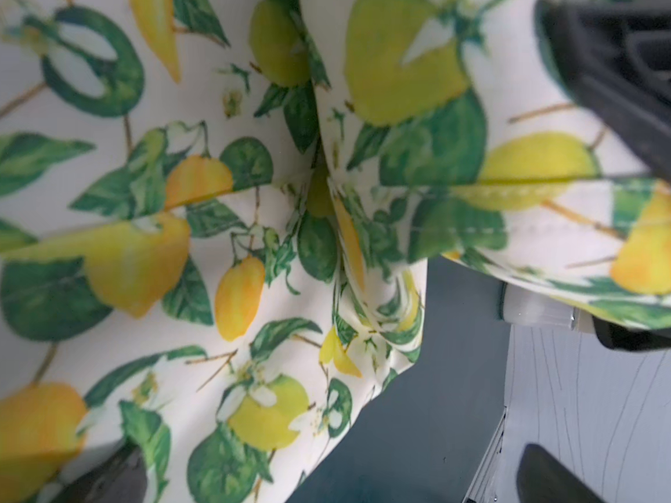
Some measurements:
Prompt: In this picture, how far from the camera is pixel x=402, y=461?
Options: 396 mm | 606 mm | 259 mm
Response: 259 mm

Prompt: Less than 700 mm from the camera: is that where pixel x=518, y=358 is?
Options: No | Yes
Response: Yes

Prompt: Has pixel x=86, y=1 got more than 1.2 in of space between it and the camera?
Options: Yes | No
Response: Yes

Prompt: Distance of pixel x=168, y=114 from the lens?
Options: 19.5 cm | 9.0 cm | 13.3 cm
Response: 9.0 cm

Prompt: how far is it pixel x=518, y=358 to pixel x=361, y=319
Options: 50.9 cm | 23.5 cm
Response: 50.9 cm

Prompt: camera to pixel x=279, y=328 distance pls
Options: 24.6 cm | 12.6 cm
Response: 12.6 cm

